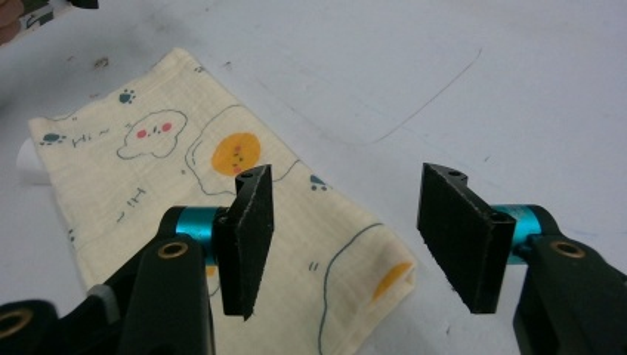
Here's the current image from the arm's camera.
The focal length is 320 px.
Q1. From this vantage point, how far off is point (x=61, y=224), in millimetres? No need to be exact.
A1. Around 224 mm

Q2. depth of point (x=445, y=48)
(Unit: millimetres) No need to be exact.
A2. Around 246 mm

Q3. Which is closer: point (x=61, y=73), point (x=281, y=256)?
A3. Point (x=281, y=256)

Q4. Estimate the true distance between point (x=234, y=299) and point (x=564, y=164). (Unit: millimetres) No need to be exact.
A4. Around 190 mm

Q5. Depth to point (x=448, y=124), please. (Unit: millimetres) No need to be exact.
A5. Around 206 mm

